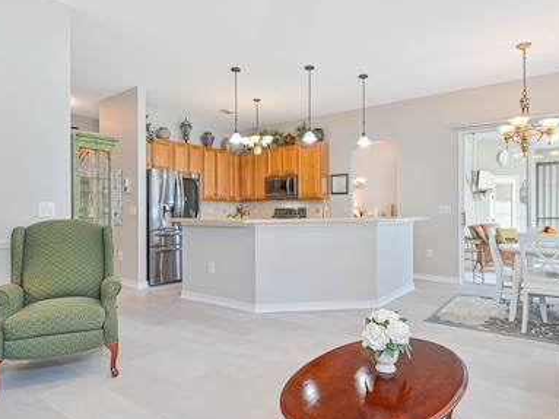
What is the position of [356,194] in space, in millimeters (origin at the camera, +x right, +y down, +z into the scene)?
(1730, -327, 8431)

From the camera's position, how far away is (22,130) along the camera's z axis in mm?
3086

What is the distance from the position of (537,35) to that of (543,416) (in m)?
3.58

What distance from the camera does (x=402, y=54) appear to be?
14.1ft

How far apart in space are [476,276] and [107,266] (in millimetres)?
5885

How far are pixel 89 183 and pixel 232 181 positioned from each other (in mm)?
3231

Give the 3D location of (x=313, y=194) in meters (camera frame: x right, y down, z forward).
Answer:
(0.64, -0.27, 7.10)

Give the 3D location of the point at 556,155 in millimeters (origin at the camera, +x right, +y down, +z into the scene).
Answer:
(5682, -1107, 7681)

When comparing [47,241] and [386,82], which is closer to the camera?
[47,241]

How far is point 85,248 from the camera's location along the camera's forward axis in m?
3.01

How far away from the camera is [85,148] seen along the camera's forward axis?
488 centimetres

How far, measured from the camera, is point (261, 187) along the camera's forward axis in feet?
25.4

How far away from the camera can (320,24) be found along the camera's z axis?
3606 millimetres

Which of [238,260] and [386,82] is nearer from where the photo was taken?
[238,260]

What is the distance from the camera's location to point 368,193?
8.31 metres

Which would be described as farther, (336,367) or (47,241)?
(47,241)

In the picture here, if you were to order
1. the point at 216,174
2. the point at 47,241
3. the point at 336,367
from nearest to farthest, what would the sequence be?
the point at 336,367
the point at 47,241
the point at 216,174

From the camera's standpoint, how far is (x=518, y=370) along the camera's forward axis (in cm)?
265

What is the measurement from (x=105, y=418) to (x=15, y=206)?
1896 millimetres

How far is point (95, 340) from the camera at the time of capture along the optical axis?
2602mm

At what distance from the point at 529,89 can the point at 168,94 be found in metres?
5.10

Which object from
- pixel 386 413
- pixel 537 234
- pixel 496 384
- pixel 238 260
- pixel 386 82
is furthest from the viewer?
pixel 386 82

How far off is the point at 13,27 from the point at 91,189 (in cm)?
232
